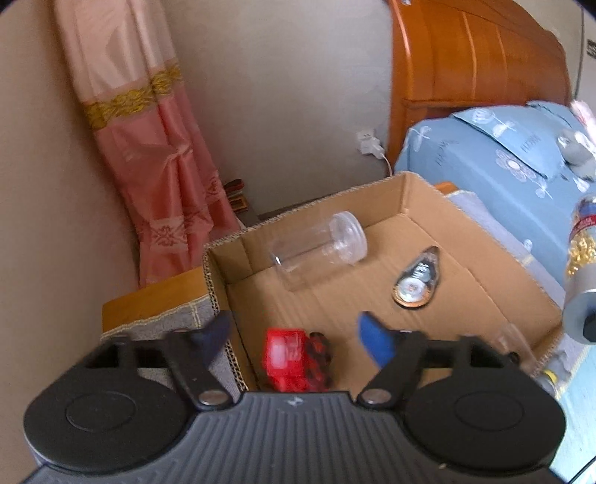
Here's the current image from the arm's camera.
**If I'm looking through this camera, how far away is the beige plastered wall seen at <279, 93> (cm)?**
The camera is 80.1 centimetres from the beige plastered wall seen at <279, 93>.

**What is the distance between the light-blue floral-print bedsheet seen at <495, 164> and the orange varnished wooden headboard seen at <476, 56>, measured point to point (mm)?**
Roughly 520 millimetres.

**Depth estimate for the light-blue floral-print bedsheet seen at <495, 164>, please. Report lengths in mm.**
Roughly 627 millimetres.

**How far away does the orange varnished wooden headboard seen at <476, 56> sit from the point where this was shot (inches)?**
The orange varnished wooden headboard seen at <476, 56> sits about 27.6 inches away.

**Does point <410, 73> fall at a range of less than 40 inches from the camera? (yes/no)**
yes

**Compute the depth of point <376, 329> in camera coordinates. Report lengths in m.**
Looks like 0.113 metres.

